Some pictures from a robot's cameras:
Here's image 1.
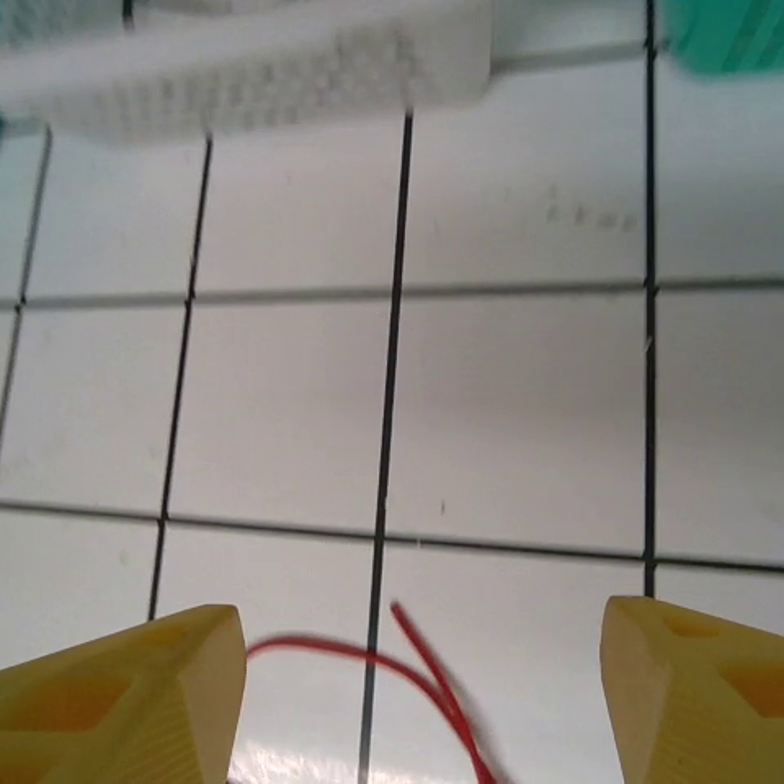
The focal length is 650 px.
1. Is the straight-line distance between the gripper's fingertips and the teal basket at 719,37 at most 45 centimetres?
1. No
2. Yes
2
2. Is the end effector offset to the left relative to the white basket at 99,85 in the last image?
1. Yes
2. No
2
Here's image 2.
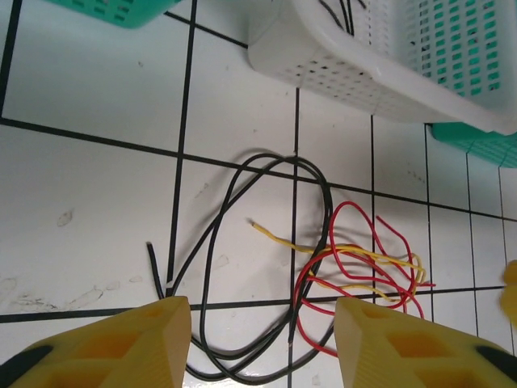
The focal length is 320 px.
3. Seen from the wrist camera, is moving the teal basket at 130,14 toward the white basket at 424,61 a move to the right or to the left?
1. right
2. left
1
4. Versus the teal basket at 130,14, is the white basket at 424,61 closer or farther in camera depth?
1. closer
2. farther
2
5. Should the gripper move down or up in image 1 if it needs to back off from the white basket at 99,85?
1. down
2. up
1
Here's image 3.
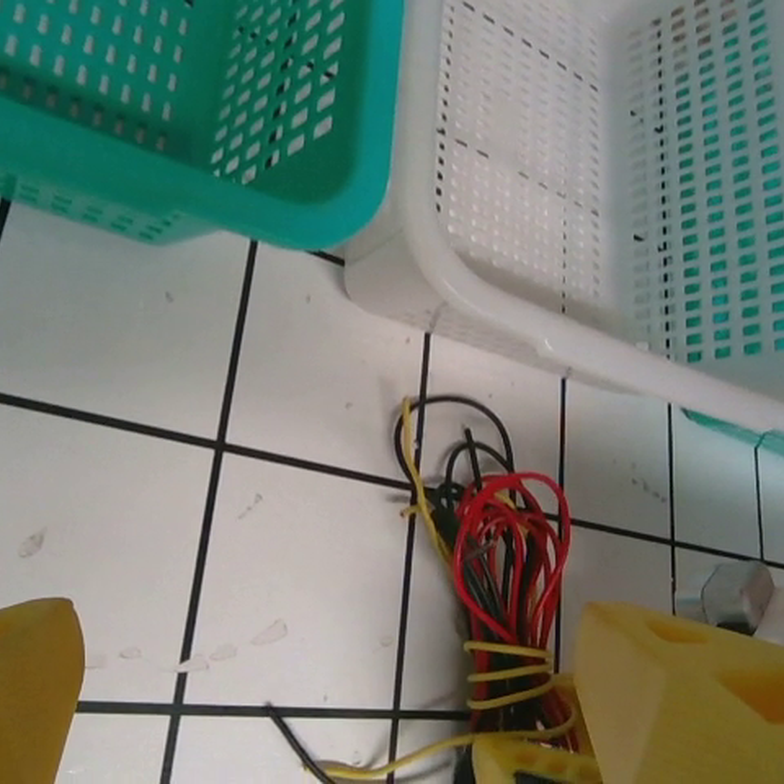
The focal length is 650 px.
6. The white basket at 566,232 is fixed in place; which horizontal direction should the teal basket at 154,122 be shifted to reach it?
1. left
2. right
2
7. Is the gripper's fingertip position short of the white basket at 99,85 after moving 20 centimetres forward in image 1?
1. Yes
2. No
2
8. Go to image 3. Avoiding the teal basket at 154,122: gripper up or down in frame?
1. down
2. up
1
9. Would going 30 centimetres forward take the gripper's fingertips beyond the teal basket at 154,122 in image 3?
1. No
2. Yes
2
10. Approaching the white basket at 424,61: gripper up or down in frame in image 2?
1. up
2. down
1
